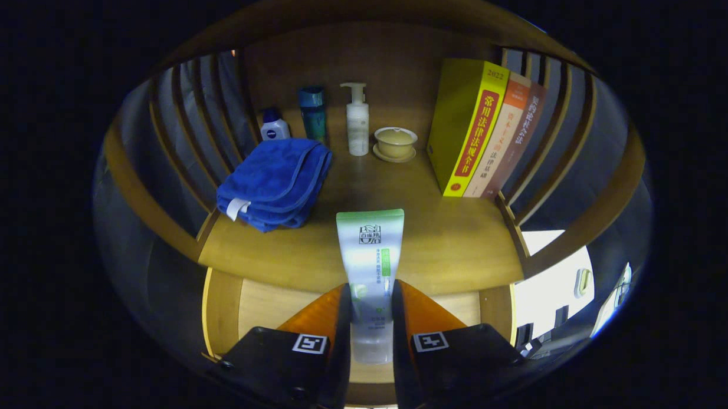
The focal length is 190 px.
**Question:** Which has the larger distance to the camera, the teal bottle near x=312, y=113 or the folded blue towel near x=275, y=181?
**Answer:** Between the teal bottle near x=312, y=113 and the folded blue towel near x=275, y=181, the one lying at greater depth is the teal bottle.

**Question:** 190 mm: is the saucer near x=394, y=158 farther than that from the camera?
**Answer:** yes

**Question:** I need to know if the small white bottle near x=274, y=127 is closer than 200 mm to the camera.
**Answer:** no

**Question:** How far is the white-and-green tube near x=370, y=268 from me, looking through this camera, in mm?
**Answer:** The white-and-green tube near x=370, y=268 lies at roughly 115 mm from the camera.

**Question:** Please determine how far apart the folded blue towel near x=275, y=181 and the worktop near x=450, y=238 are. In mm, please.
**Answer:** Straight-line distance, the folded blue towel near x=275, y=181 to the worktop near x=450, y=238: 294 mm.

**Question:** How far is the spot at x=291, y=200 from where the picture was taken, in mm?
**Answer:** Seen from the camera, the spot at x=291, y=200 lies at a depth of 280 mm.

